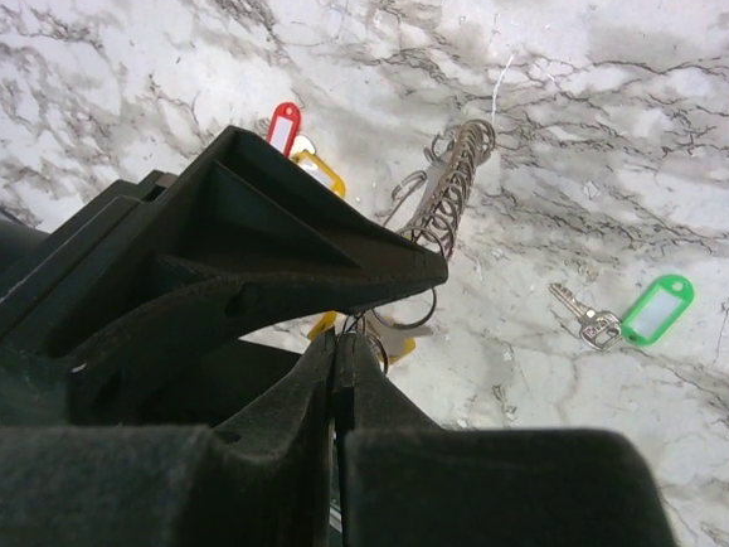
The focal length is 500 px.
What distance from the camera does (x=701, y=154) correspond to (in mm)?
266

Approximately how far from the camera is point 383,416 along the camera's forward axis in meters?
0.082

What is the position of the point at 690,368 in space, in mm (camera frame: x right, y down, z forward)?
(196, 57, 294)

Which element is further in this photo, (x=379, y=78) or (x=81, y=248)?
(x=379, y=78)

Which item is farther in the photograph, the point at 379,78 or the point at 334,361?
the point at 379,78

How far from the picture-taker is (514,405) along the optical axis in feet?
1.148

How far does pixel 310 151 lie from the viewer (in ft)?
1.220

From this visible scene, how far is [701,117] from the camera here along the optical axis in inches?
10.34

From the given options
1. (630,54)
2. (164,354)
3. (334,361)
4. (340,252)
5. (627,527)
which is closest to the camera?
(627,527)

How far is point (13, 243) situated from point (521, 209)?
27.2 cm

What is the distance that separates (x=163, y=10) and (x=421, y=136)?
0.246 m

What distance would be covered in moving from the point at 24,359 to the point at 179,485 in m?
0.052

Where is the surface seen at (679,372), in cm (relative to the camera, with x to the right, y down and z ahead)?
(19.1, 6.0, 29.7)

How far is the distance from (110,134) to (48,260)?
0.432 meters

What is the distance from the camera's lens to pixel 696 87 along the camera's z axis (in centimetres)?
26.0

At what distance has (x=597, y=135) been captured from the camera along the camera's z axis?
0.940 ft

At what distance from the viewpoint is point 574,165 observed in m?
0.296

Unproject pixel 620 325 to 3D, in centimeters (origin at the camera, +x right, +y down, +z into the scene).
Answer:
(15.8, 3.2, 30.4)

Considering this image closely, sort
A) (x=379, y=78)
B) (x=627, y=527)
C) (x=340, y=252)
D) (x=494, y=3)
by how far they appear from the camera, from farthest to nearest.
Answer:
(x=379, y=78)
(x=494, y=3)
(x=340, y=252)
(x=627, y=527)

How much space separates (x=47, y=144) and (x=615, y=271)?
1.774 ft

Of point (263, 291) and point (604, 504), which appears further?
point (263, 291)

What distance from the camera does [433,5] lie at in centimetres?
30.9

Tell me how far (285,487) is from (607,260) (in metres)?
0.297
